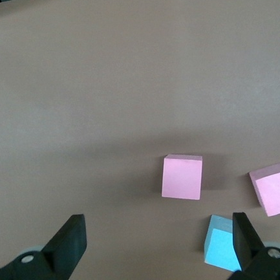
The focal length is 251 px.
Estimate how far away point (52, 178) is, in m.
0.482
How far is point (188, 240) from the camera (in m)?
0.452
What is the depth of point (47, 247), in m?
0.115
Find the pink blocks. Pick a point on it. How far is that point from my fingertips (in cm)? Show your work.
Where the fingertips would meet: pixel (159, 216), depth ≈ 16.4 cm
Pink blocks: pixel (182, 176), depth ≈ 38.9 cm
Forward = object depth − fingertip depth = 38.9 − 16.4 = 22.5 cm
Right of the fingertips ≈ 2.1 cm
Down from the fingertips ≈ 1.9 cm
Total distance = √(forward² + right² + down²) = √(22.5² + 2.1² + 1.9²) = 22.7 cm
